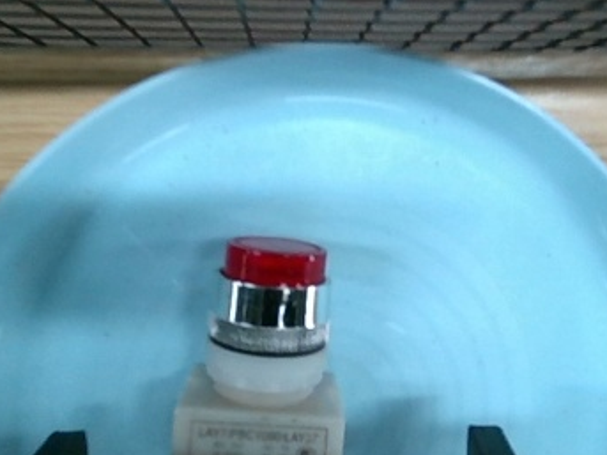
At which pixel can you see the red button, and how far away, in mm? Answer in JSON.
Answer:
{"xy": [268, 416], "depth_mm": 154}

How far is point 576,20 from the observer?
0.142 metres

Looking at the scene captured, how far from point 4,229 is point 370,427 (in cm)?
10.4

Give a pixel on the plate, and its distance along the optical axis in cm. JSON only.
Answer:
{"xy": [514, 269], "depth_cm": 18.0}

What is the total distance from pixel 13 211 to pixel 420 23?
0.331 feet

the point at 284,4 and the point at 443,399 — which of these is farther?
the point at 443,399

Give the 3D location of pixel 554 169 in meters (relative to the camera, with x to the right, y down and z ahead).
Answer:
(0.063, -0.015, 0.171)

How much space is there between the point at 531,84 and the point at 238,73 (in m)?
0.078

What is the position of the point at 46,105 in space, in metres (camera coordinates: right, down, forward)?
(-0.062, -0.030, 0.167)

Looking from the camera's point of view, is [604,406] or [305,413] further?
[604,406]

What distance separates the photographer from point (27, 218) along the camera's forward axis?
161mm

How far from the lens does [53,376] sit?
17.3 cm

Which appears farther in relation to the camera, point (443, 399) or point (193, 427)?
point (443, 399)

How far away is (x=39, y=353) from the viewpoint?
0.171m

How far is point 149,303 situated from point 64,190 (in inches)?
1.36

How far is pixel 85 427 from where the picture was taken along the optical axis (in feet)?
0.580

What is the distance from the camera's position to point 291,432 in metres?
0.155

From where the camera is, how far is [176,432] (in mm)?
153

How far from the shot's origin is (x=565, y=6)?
0.127 metres
